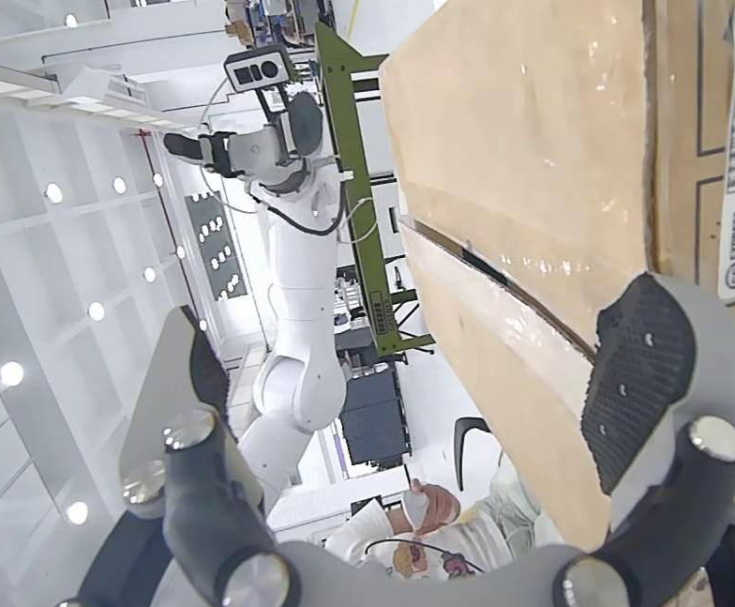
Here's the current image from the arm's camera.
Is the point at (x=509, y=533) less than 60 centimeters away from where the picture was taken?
Nope
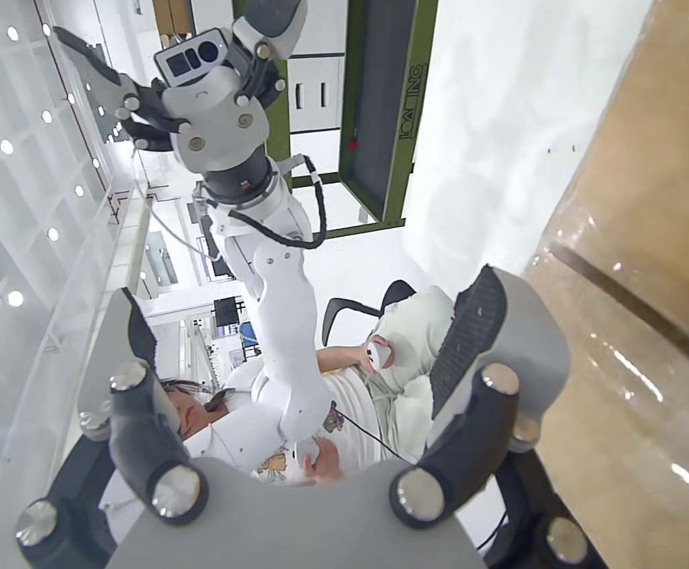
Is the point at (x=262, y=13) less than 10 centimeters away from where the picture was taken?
Nope
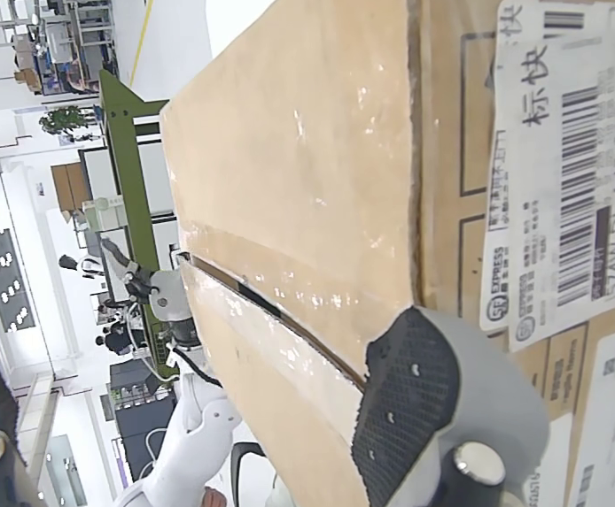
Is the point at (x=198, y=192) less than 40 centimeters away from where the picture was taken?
Yep
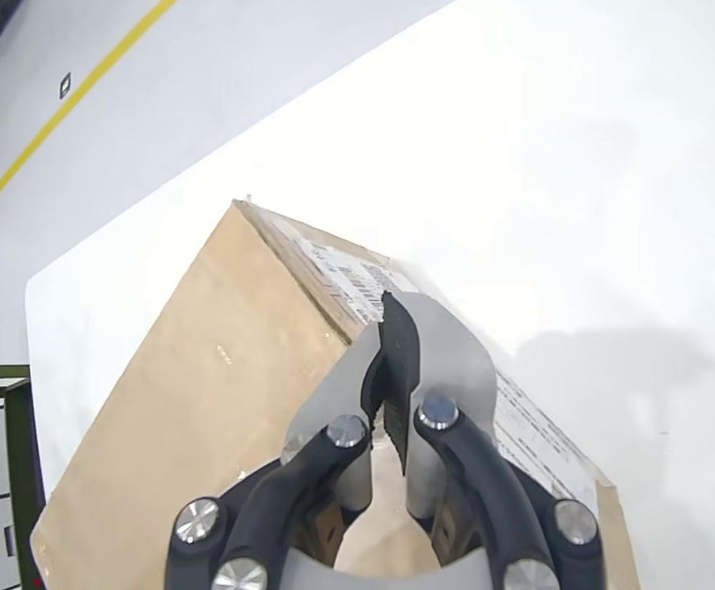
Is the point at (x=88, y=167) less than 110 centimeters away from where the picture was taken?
Nope
